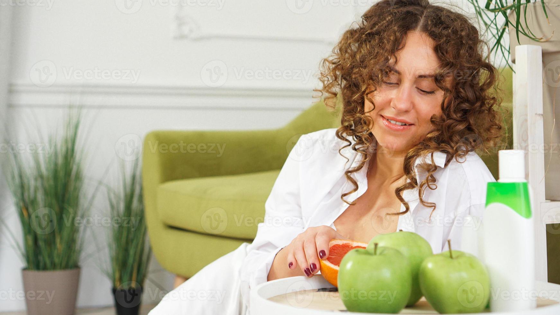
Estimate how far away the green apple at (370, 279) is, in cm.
162.3
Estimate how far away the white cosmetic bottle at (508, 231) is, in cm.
164.2
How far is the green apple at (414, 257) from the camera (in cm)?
168.1
